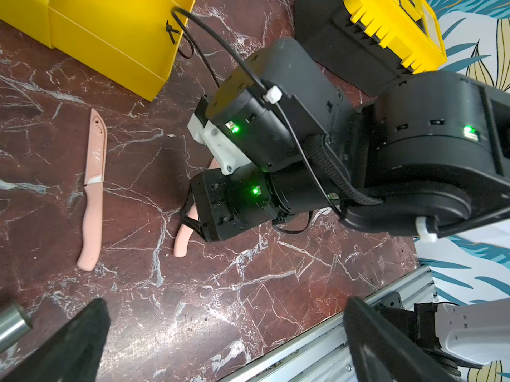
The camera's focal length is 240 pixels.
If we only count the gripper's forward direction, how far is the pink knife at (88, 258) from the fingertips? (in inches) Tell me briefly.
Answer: Estimated 5 inches.
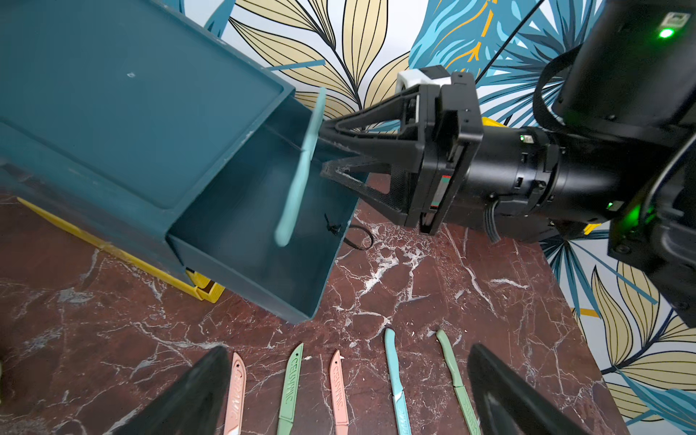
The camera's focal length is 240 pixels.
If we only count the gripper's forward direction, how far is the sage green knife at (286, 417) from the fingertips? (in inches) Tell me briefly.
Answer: Estimated 4 inches.
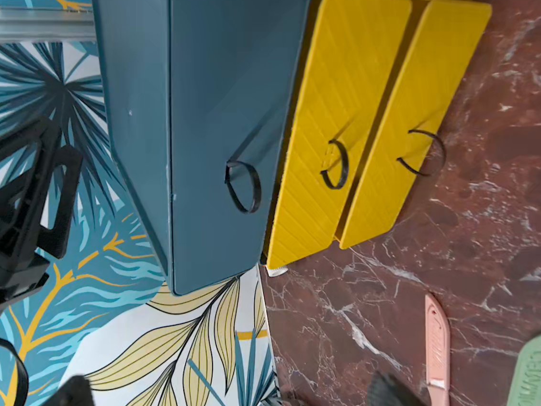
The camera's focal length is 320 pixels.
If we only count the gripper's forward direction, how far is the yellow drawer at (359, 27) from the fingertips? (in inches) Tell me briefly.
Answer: Estimated 6 inches.
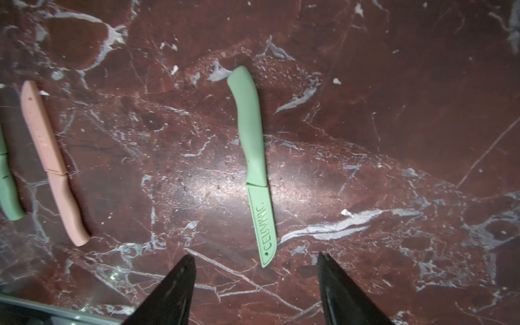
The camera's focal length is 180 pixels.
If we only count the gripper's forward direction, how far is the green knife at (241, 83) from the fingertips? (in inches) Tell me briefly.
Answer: Estimated 3 inches.
